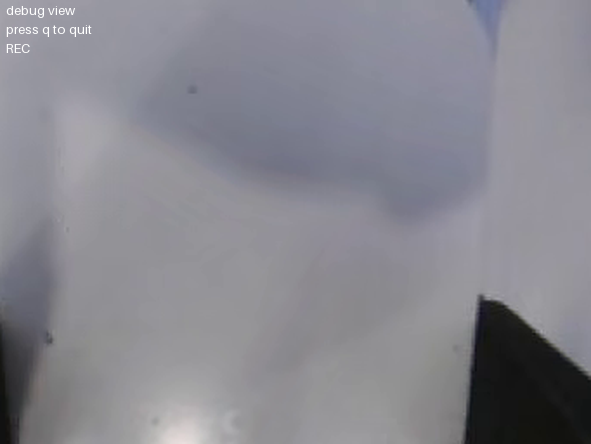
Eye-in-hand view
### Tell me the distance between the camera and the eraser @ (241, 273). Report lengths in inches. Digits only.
4.1

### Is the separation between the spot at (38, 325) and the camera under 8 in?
Yes.

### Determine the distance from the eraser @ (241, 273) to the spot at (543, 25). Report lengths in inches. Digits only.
3.4

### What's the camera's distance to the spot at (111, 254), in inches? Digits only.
4.1

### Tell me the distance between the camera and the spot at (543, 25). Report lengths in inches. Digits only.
6.2

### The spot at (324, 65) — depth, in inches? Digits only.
3.9

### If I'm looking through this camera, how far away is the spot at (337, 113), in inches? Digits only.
3.9

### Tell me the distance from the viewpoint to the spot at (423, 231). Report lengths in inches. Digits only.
4.1

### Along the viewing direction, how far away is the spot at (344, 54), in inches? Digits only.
3.8

